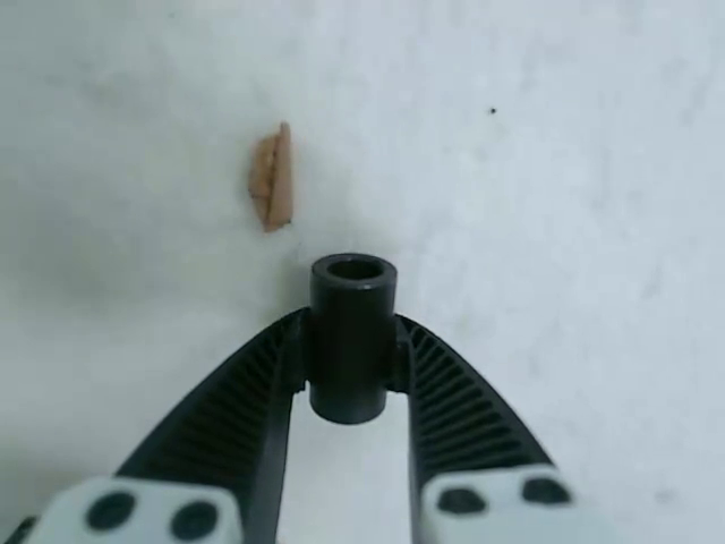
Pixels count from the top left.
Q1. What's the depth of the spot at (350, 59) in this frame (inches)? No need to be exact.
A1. 4 inches

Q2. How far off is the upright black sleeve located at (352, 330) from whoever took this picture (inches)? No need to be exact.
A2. 4 inches

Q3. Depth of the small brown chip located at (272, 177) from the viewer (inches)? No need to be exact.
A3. 4 inches

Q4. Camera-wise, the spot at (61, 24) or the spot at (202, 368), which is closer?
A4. The spot at (61, 24)

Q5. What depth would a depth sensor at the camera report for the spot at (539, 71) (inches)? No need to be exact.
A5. 4 inches

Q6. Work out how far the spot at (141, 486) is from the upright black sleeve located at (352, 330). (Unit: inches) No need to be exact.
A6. 2 inches

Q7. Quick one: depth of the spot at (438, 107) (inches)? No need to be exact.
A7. 4 inches

